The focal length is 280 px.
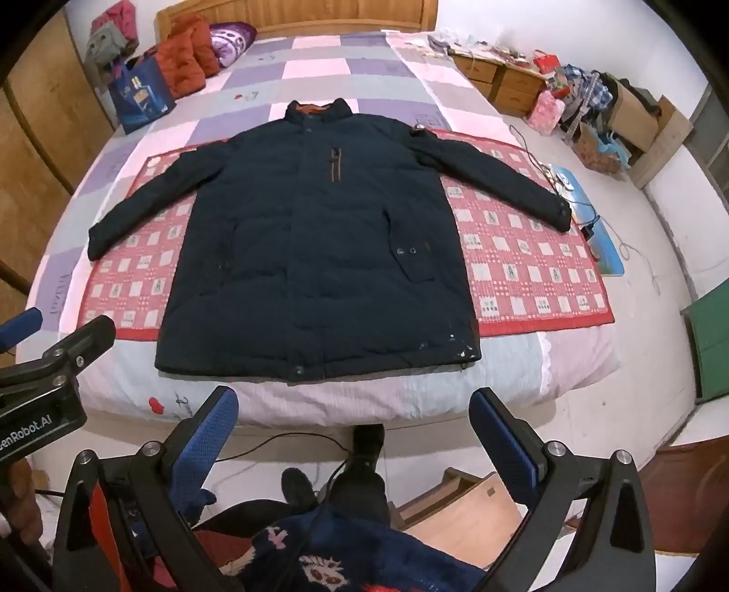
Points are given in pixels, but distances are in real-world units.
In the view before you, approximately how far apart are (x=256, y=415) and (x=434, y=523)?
1.624ft

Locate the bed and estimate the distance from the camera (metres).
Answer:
[365,400], 0.467 metres

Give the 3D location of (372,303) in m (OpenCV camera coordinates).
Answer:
(0.029, -0.011, 0.506)

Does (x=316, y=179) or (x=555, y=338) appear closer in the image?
(x=555, y=338)

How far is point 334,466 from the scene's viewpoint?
0.854 m

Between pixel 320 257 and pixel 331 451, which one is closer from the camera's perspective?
pixel 320 257

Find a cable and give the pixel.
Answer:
[529, 155]

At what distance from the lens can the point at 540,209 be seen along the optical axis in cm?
63.5

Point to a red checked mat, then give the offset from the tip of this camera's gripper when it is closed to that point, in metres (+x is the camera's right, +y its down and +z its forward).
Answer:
(529, 274), offset (0.412, -0.119, 0.446)

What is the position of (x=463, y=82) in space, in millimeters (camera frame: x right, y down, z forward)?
(572, -1210, 1042)

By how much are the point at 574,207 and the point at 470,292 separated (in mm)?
807

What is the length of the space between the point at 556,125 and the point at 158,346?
3292 millimetres

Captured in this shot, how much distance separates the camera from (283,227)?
0.573 m

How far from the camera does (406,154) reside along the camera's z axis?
2.207 feet

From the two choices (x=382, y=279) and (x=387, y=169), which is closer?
(x=382, y=279)

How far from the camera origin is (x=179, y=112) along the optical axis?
0.861 meters

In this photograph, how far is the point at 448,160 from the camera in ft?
2.141

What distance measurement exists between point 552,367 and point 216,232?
81.7 cm

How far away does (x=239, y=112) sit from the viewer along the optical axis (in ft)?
2.691

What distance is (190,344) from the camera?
462 mm

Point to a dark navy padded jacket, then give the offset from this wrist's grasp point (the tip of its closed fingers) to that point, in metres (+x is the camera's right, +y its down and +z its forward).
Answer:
[314,254], offset (-0.084, -0.143, 0.412)
